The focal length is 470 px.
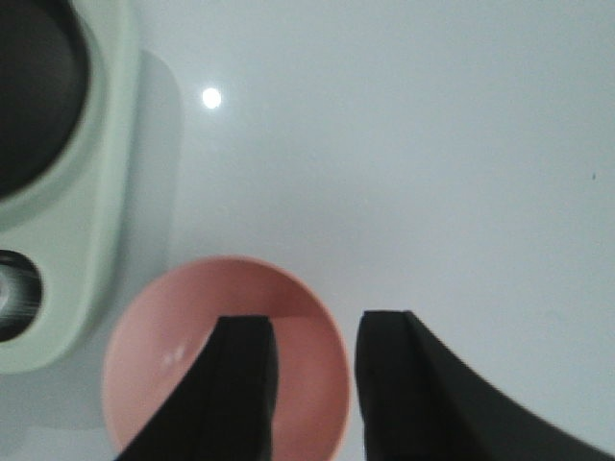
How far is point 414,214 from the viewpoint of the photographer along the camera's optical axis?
1.049ft

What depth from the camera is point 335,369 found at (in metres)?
0.248

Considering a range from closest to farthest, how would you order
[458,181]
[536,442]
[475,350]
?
[536,442] < [475,350] < [458,181]

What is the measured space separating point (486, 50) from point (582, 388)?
234 millimetres

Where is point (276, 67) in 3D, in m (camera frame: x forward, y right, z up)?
(0.348, -0.021, 0.111)

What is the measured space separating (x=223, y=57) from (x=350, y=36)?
0.312ft

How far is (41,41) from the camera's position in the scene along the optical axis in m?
0.294

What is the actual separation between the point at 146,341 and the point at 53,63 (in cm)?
17.7

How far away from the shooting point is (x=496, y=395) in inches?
3.04

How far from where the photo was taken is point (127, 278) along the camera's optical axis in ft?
1.022

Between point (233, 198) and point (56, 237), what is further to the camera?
point (233, 198)

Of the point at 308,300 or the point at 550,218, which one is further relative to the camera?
the point at 550,218

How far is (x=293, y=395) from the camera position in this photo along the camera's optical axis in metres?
0.275

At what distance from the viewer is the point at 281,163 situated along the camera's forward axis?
33.0cm

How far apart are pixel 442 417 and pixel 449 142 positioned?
27.9 centimetres

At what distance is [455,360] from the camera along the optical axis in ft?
0.290

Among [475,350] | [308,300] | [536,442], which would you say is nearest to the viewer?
[536,442]

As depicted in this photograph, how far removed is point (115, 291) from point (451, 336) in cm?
21.8

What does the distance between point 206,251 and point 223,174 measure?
0.055 m

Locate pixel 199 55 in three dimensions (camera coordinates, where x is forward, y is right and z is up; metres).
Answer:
(0.352, -0.078, 0.122)

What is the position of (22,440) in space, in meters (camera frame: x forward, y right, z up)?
(0.300, -0.178, -0.139)

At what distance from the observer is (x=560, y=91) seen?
33.5cm

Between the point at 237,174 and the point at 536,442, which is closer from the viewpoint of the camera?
the point at 536,442
